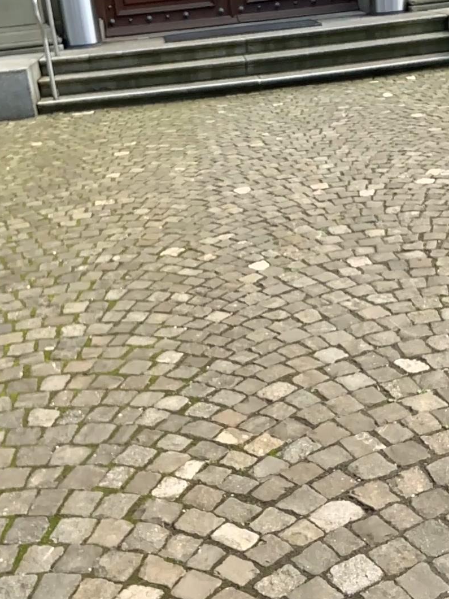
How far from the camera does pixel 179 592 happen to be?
1.87 meters

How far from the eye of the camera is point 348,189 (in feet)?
14.8

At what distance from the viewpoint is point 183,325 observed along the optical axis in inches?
125

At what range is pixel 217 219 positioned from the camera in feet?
14.0

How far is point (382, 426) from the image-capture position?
2.39 meters

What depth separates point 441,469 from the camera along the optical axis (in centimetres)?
217

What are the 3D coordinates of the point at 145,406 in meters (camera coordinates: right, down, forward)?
(-0.23, 0.31, 2.66)

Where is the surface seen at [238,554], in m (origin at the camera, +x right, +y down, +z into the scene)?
(0.03, 0.55, 1.96)

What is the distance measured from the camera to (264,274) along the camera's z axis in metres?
3.54

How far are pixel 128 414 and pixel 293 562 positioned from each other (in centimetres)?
85

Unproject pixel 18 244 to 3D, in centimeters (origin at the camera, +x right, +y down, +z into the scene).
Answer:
(-96, -26, 429)

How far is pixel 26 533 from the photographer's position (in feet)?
6.99

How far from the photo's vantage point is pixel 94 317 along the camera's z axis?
131 inches
